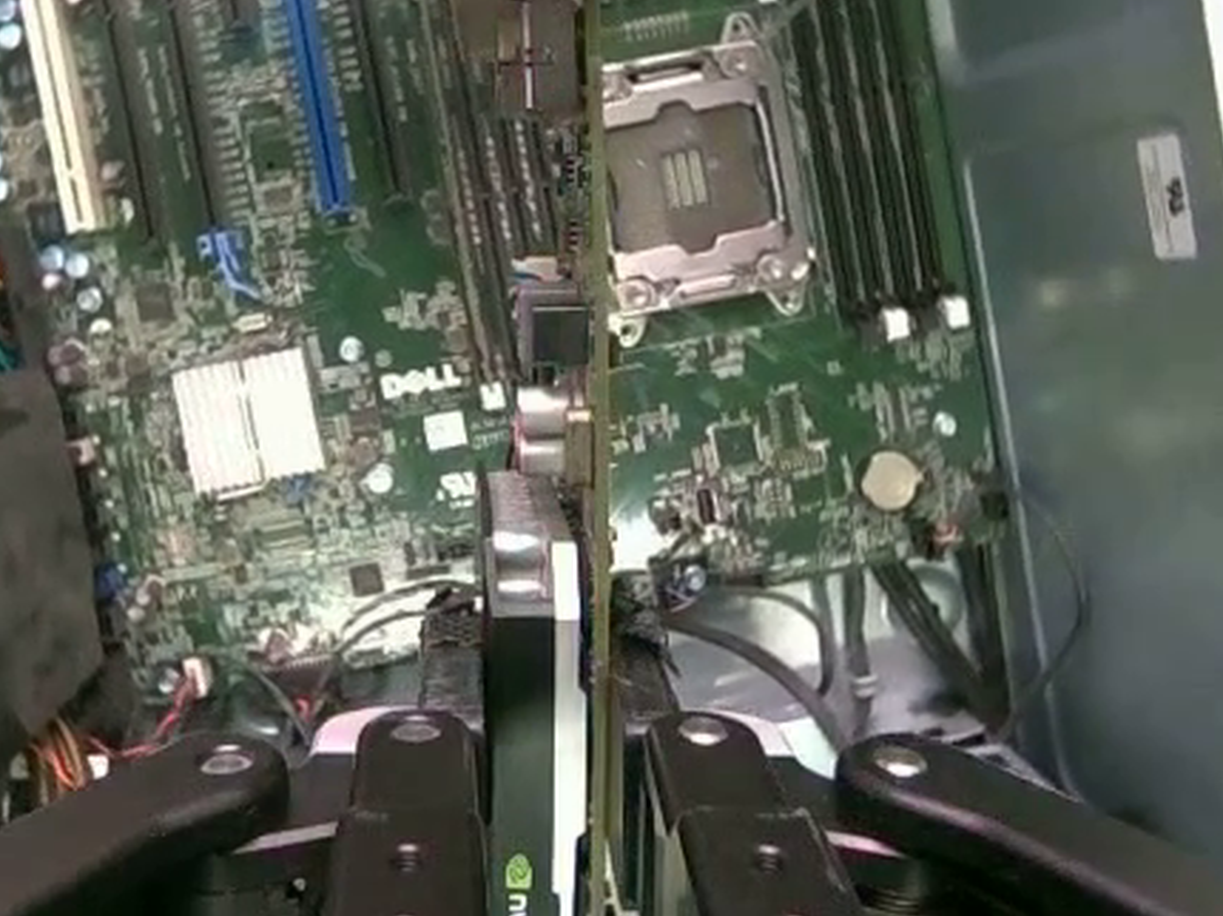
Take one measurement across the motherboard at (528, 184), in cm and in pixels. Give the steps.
True size ≈ 30.6 cm
Opposite edges: (44, 304), (931, 85)
Apparent size = sqrt((931 - 44)^2 + (304 - 85)^2) = 914 px
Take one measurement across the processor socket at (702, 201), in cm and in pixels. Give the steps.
True size ≈ 8.2 cm
Opposite edges: (680, 54), (718, 299)
Apparent size = sqrt((718 - 680)^2 + (299 - 54)^2) = 248 px
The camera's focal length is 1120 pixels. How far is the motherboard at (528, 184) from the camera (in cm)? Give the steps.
Distance from the camera = focal length * true size / apparent size = 1120 * 30.6 / 914 = 37.5 cm
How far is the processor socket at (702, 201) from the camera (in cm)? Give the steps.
Distance from the camera = focal length * true size / apparent size = 1120 * 8.2 / 248 = 37.0 cm
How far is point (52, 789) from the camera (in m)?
0.308
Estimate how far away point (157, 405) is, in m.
0.376
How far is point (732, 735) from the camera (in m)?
0.108
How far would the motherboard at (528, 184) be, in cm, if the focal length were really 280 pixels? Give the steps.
Distance from the camera = focal length * true size / apparent size = 280 * 30.6 / 914 = 9.4 cm
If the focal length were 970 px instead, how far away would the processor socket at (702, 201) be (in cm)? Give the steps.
Distance from the camera = focal length * true size / apparent size = 970 * 8.2 / 248 = 32.1 cm
